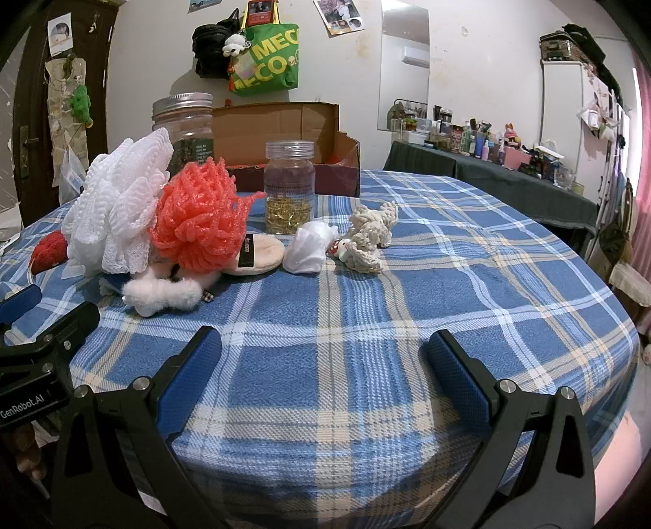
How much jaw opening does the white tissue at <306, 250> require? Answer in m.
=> Roughly 0.023 m.
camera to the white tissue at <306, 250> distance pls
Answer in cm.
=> Roughly 15.7 cm.
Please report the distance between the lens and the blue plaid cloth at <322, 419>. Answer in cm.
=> Roughly 7.7 cm.
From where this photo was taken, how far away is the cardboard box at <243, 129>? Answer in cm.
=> Roughly 47.7 cm.
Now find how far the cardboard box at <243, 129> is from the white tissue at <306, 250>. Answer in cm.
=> Roughly 45.5 cm.
